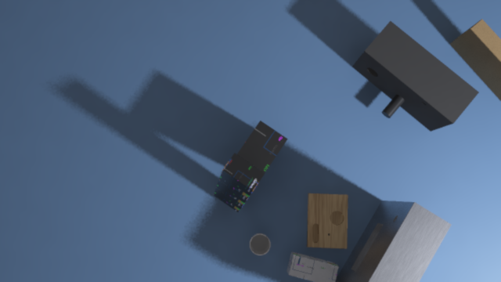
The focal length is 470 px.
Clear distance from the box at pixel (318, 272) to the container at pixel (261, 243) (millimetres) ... 46
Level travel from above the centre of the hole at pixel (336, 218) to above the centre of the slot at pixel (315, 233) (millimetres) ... 53
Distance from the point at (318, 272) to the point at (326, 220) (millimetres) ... 106
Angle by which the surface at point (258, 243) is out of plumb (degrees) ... 90
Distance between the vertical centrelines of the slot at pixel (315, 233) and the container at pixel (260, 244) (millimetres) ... 113
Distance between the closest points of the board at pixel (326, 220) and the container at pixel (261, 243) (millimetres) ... 75
